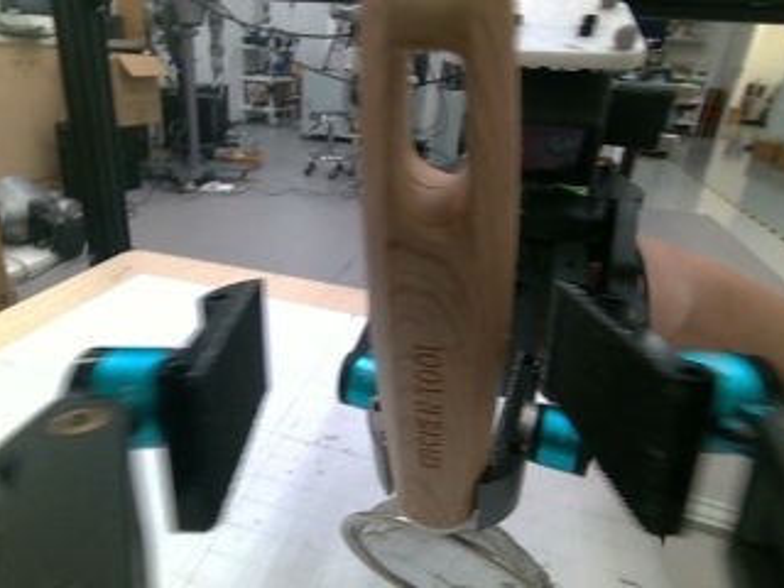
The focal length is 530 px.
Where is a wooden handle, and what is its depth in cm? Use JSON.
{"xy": [439, 214], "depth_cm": 7.3}
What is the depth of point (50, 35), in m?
2.949
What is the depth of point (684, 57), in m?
5.083
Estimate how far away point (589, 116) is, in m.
0.162
